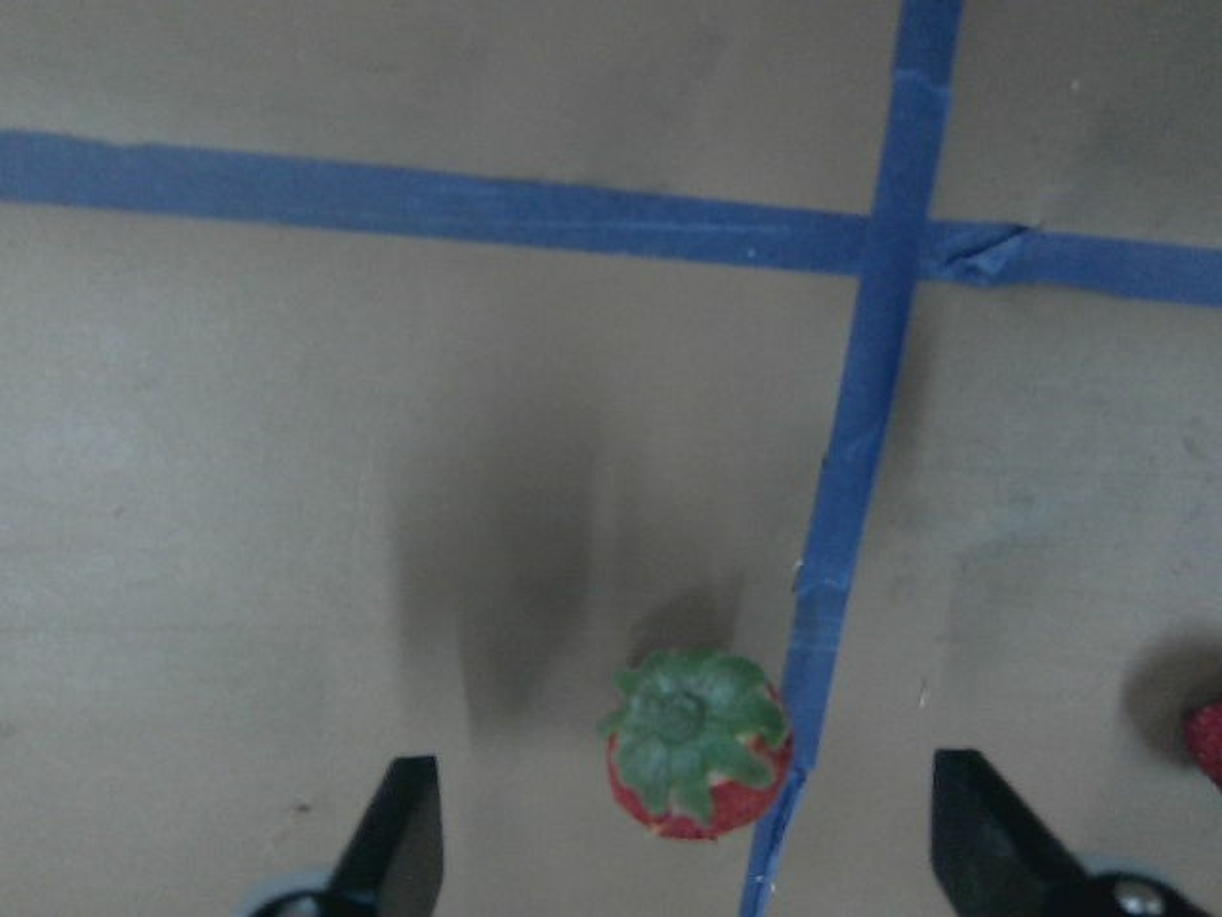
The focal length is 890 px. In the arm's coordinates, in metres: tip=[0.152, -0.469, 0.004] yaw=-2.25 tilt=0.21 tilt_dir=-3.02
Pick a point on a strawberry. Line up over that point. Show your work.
Strawberry: pixel (697, 736)
Spot straight below the gripper: (681, 780)
Error right in the picture ≈ 0.000 m
Error up in the picture ≈ 0.017 m
Picture right, in the arm's axes = (cos(yaw), sin(yaw)) = (cos(-2.25), sin(-2.25)) = (-0.628, -0.778)
Picture up, in the arm's axes = (-sin(yaw), cos(yaw)) = (0.778, -0.628)
Move = error right * picture right + error up * picture up = 0.000 * (-0.628, -0.778) + 0.017 * (0.778, -0.628) = (0.013, -0.011) m
Target = tip + move = (0.152, -0.469) + (0.013, -0.011) = (0.165, -0.480) m
Length of the move = sqrt(0.013^2 + (-0.011)^2) = 0.017 m
Lined up already (within 0.02 m)? 0.017 < 0.02, so yes
